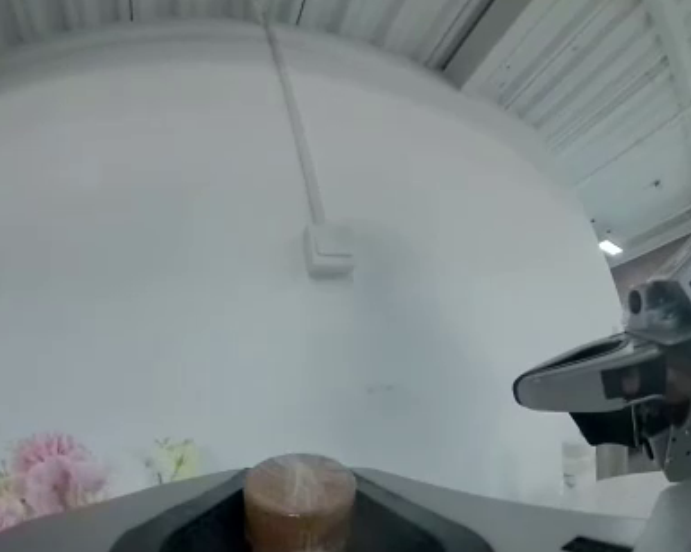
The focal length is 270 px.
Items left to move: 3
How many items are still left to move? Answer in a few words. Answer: 3 items
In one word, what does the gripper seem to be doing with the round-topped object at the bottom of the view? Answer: Holding
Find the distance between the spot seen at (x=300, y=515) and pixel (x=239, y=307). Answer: 40.9cm
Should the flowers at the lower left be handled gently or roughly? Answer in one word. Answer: Gently
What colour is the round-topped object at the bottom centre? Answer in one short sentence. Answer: It is brown.
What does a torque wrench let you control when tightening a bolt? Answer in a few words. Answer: The tightening torque applied
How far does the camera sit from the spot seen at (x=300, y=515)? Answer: 5.7cm
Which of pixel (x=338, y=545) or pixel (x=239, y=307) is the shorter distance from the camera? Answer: pixel (x=338, y=545)
